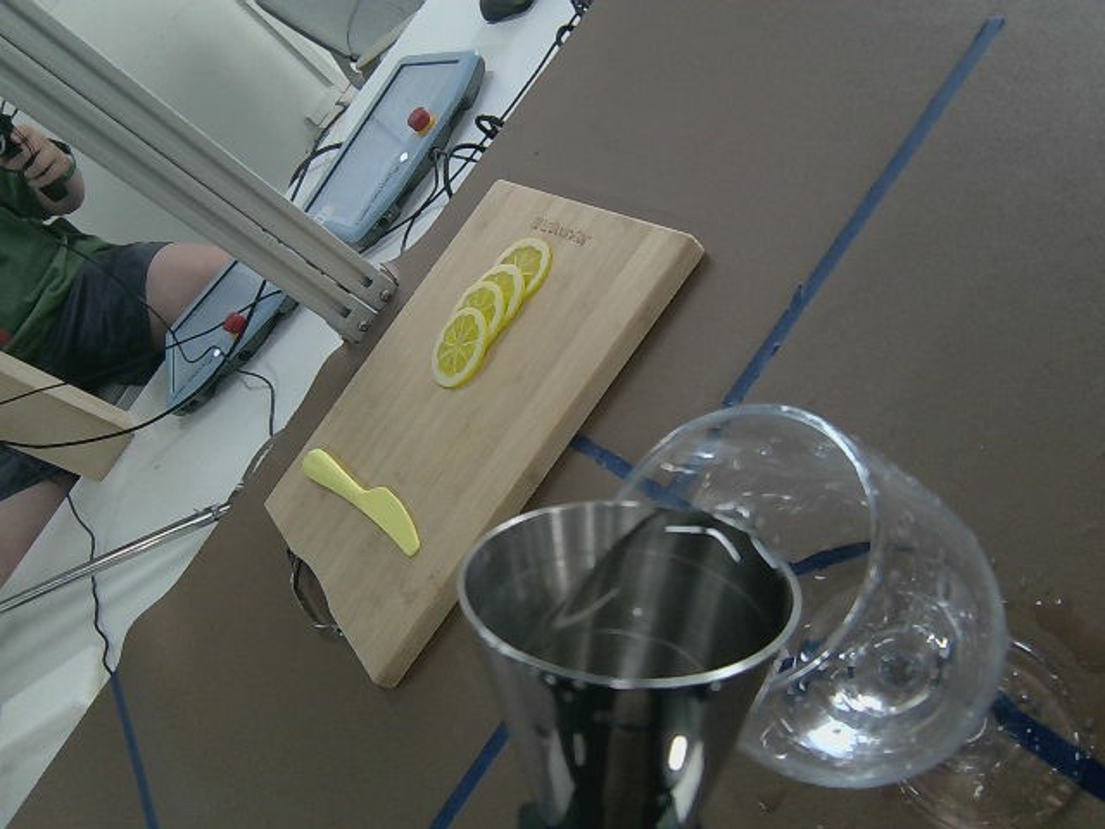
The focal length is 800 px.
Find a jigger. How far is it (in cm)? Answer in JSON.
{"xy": [631, 622], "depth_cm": 17.9}
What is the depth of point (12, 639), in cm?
115.9
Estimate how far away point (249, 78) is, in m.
2.365
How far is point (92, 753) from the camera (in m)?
0.673
